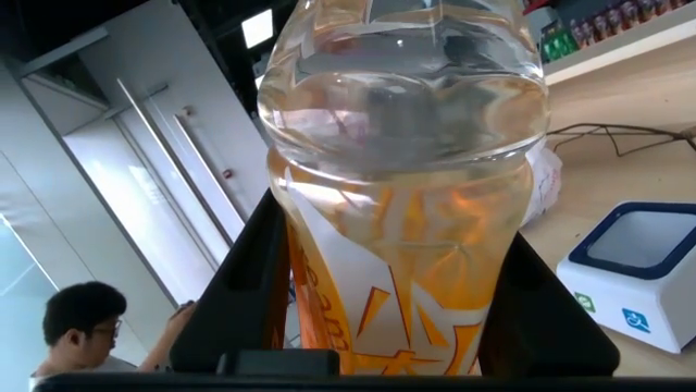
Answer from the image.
Which is the more faraway one, point (x=638, y=134) or point (x=674, y=179)?
Point (x=638, y=134), I'd say.
Are the camera and point (x=676, y=57) separated by more than 50 in? Reply YES or NO.
NO
How much distance separates the camera from point (x=633, y=126) in inches?
25 in or so.
Where along the depth axis is point (x=610, y=223), counting from the camera in inches?
14 in from the camera.
